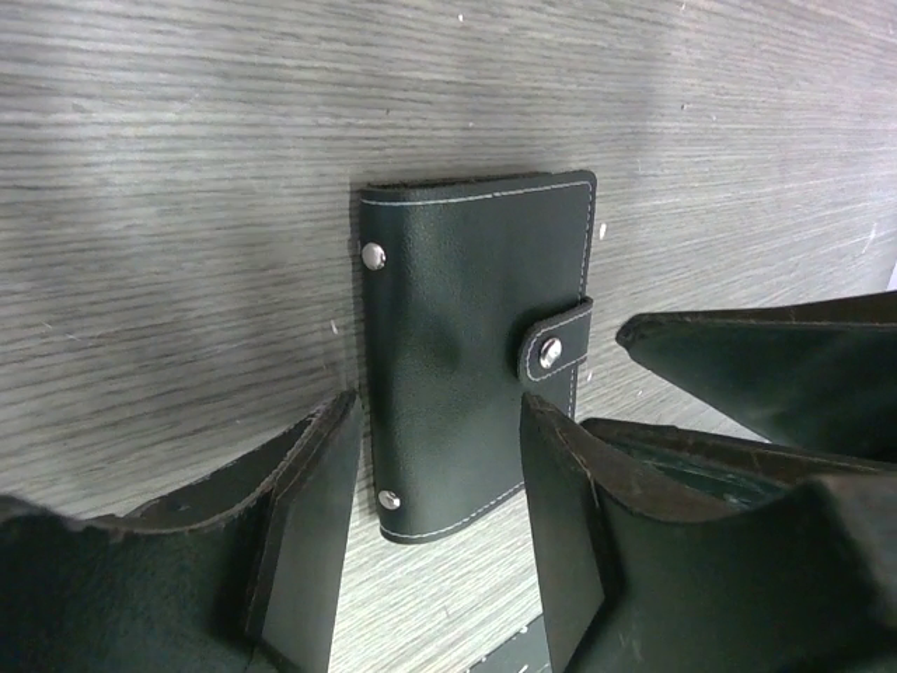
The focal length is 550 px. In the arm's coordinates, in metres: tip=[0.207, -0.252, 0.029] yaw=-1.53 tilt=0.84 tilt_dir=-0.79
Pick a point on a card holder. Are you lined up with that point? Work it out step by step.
Card holder: at (463, 323)
Spot straight below the gripper: (428, 402)
Error right in the image ~ 0.011 m
Error up in the image ~ 0.021 m
Image right, in the arm's axes = (cos(yaw), sin(yaw)) = (cos(-1.53), sin(-1.53)) = (0.041, -0.999)
Image up, in the arm's axes = (-sin(yaw), cos(yaw)) = (0.999, 0.041)
Move = error right * image right + error up * image up = 0.011 * (0.041, -0.999) + 0.021 * (0.999, 0.041) = (0.021, -0.010) m
Target = tip + move = (0.207, -0.252) + (0.021, -0.010) = (0.228, -0.262) m
Length of the move = sqrt(0.021**2 + (-0.010)**2) = 0.023 m
Lined up (within 0.02 m)? 0.023 >= 0.02, so no
